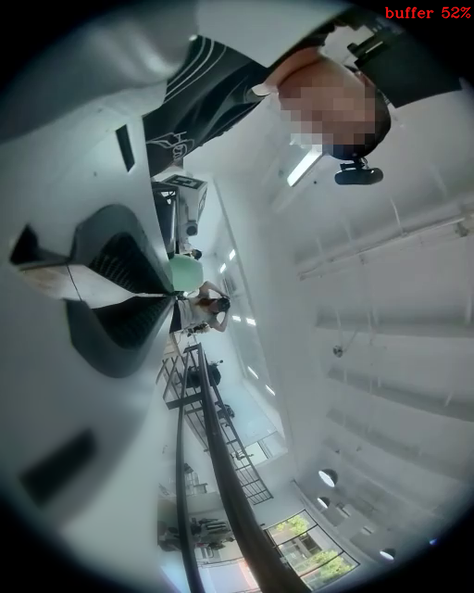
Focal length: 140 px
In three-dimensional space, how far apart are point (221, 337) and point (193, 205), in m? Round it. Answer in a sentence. Point (193, 205) lies at a distance from point (221, 337) of about 5.3m.
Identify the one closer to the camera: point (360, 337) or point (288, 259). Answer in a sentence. Of point (360, 337) and point (288, 259), the one in front from the camera's view is point (360, 337).
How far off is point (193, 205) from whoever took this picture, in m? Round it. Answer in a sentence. Measured from the camera, point (193, 205) is 0.2m away.
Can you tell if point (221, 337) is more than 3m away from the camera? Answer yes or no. Yes
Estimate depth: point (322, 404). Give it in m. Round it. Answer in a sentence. The range from the camera to point (322, 404) is 3.1m.
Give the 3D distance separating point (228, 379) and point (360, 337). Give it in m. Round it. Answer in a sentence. The direct distance between point (228, 379) and point (360, 337) works out to 4.7m.
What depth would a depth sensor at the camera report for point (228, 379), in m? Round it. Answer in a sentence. In camera coordinates, point (228, 379) has a depth of 5.1m.
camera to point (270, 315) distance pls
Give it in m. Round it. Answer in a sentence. From the lens, point (270, 315) is about 2.9m away.
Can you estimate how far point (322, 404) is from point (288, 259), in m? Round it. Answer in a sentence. The distance separating point (288, 259) and point (322, 404) is roughly 4.2m.
